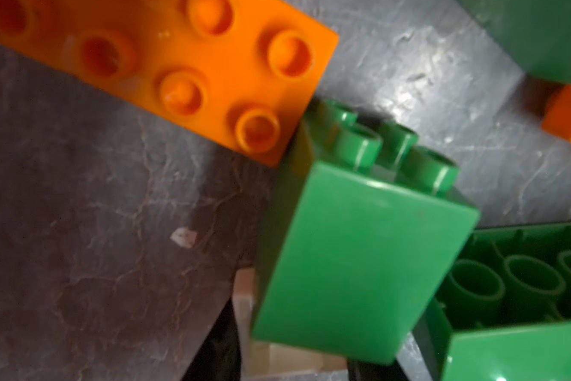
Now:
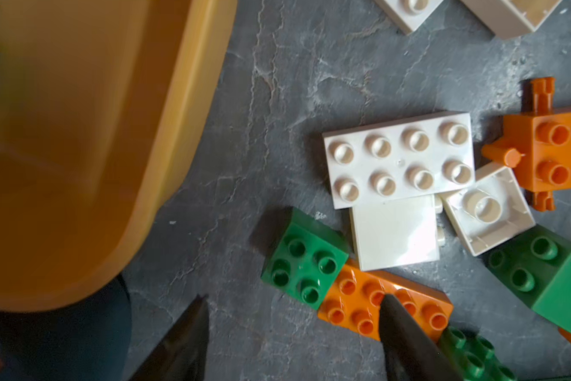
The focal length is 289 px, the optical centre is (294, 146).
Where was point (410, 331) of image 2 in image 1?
on the gripper
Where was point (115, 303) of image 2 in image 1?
out of view
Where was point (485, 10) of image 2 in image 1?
out of view
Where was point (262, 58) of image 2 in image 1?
out of view
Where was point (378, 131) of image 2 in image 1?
out of view
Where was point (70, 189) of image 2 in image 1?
out of view
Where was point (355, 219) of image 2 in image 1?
out of view
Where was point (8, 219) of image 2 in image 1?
out of view
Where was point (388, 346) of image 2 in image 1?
on the gripper
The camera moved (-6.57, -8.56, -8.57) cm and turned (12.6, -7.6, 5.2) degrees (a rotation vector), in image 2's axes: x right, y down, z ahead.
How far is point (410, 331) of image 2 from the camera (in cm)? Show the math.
Same point in image 1: it moves with the camera, so can't triangulate
Depth by eye ≈ 7.6 cm
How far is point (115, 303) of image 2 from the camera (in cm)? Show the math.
Same point in image 1: out of view, so can't triangulate
Depth by eye ≈ 14.9 cm
